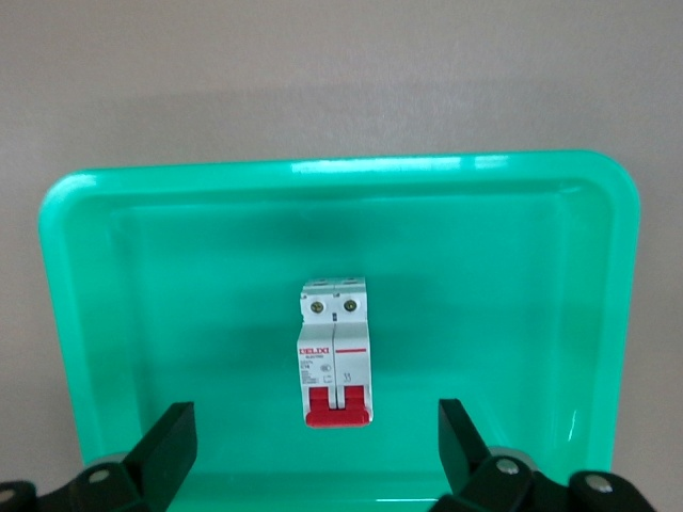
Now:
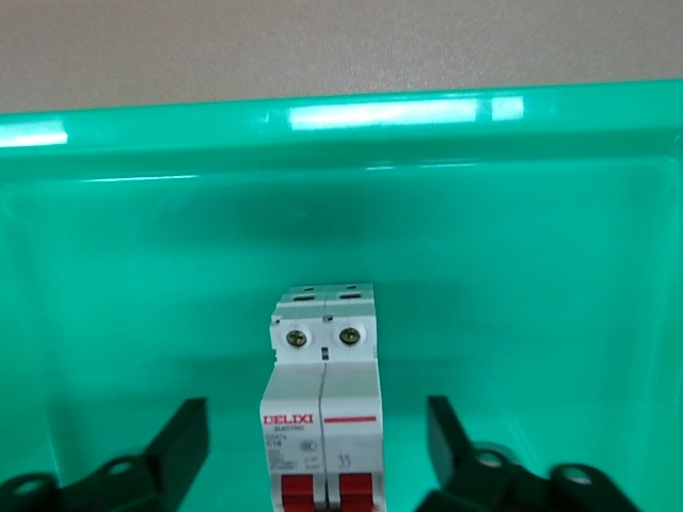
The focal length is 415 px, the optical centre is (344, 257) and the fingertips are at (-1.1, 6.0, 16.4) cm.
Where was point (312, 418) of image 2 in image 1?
[328, 350]
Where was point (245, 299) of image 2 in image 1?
[278, 287]
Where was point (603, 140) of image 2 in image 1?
[512, 185]
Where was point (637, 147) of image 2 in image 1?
[535, 188]
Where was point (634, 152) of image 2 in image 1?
[534, 191]
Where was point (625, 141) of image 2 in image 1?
[526, 185]
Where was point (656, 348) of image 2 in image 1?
[558, 320]
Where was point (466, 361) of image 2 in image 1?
[429, 329]
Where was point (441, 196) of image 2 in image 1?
[410, 219]
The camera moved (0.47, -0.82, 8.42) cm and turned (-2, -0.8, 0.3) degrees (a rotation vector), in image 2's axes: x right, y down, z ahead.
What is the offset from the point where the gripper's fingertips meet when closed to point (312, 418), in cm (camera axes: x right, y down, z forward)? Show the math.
In image 1: (328, 350)
Lens distortion: small
Without the rotation = (328, 350) rotated by (2, 0.8, -0.3) degrees = (334, 335)
Parallax in y = 335 - 418 = -83 px
Pixels from centre = 335 - 257 = 78 px
Depth = (focal length * move down - pixels from centre * move ahead) / parallax = (415 * (-0.82) - 78 * 8.42) / (-83) = (-340.3 - 656.76) / (-83) = -997.06 / (-83) = 12.0 cm
Right of the camera = (x - centre x) * depth / focal length = (312 - 344) * 12.0 / 415 = -0.9 cm
Down from the camera = (y - centre y) * depth / focal length = (418 - 257) * 12.0 / 415 = 4.7 cm
From the fingertips = (right, down, depth) - fingertips = (-0.9, 4.7, 12.0) - (-1.1, 6.0, 16.4) = (0.2, -1.3, -4.4) cm
Would the fingertips close on that exact spot? maybe
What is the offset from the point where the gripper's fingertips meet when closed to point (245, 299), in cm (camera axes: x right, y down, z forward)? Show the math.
In image 1: (278, 287)
Lens distortion: small
Without the rotation = (278, 287) rotated by (2, 0.8, -0.3) degrees = (284, 273)
Parallax in x = 284 - 245 = 39 px
Pixels from centre = 284 - 344 = -60 px
Depth = (focal length * move right - pixels from centre * move ahead) / parallax = (415 * 0.47 - (-60) * 8.42) / 39 = (195.05 - (-505.2)) / 39 = 700.25 / 39 = 18.0 cm
Right of the camera = (x - centre x) * depth / focal length = (245 - 344) * 18.0 / 415 = -4.3 cm
Down from the camera = (y - centre y) * depth / focal length = (299 - 257) * 18.0 / 415 = 1.8 cm
From the fingertips = (right, down, depth) - fingertips = (-4.3, 1.8, 18.0) - (-1.1, 6.0, 16.4) = (-3.2, -4.2, 1.6) cm
Would the fingertips close on that exact spot? no
